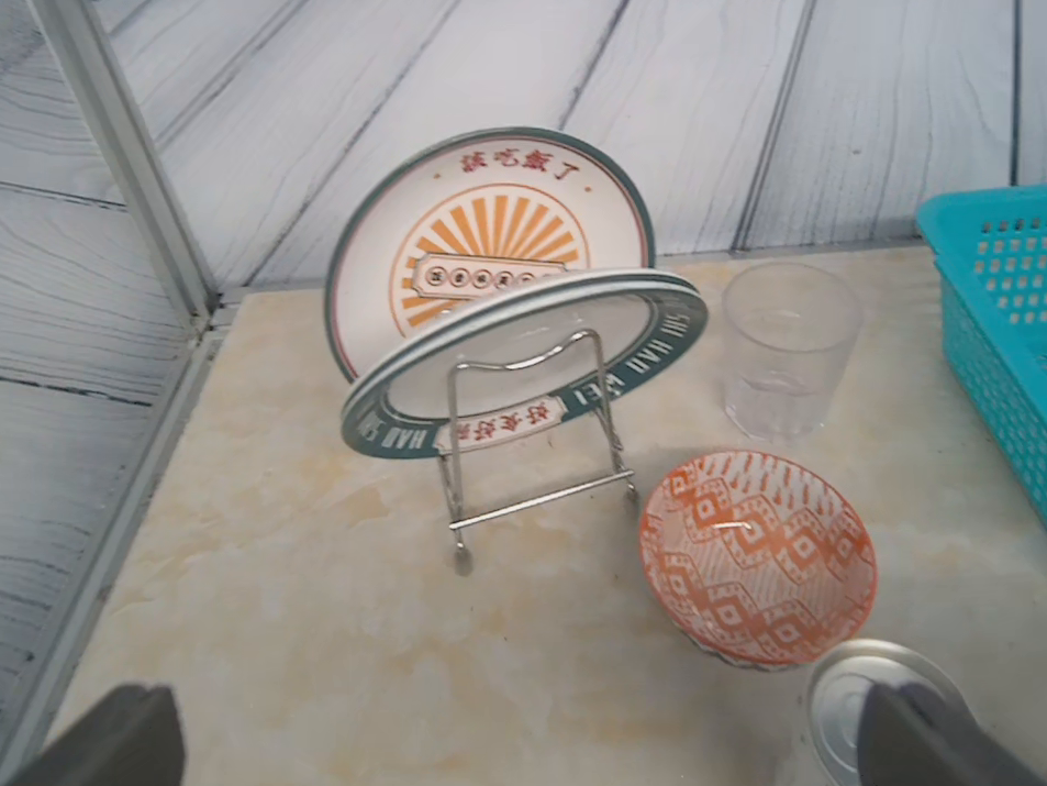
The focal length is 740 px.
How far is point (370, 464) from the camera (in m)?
0.504
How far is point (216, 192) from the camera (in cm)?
63.1
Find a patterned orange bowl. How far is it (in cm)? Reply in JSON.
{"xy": [752, 541], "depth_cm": 42.2}
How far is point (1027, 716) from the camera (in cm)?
35.3
